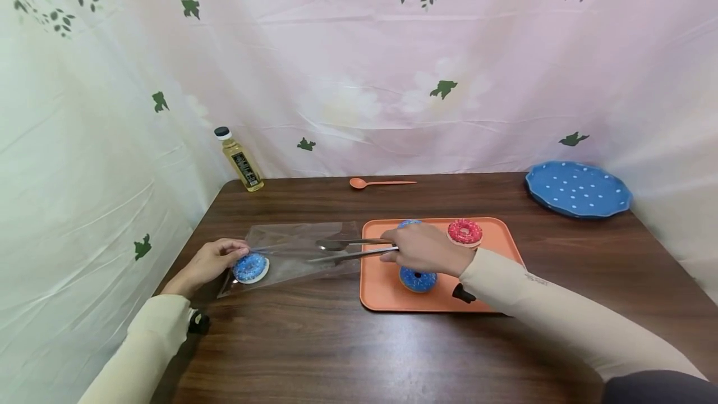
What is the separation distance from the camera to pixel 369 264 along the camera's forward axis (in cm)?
52.1

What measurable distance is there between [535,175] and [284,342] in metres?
0.691

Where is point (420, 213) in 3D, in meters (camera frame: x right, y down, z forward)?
(0.155, 0.031, 0.609)

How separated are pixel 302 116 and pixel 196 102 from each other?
244 millimetres

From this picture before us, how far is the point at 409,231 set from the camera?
0.396 metres

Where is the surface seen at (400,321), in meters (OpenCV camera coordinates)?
(0.077, 0.226, 0.440)

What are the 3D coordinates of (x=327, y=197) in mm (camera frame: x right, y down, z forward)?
(-73, -13, 679)

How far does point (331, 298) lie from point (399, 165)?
0.408 metres

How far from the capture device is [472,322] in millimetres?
434

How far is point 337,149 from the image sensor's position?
66.3 cm

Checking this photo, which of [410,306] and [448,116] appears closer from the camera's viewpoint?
[410,306]

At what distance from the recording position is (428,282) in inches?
18.02

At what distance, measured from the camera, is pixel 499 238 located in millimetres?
516

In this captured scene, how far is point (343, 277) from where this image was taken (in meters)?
0.500

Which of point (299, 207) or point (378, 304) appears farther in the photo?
point (299, 207)

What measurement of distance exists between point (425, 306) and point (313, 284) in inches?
8.25

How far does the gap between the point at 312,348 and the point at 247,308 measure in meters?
0.150

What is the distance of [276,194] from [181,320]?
391mm

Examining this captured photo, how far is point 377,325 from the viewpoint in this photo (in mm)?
439

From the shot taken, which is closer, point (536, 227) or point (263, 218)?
point (536, 227)

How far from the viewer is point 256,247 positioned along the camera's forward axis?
551 millimetres

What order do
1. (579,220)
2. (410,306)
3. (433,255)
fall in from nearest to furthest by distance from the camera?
(433,255)
(410,306)
(579,220)

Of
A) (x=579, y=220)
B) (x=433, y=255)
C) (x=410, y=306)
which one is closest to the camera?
(x=433, y=255)
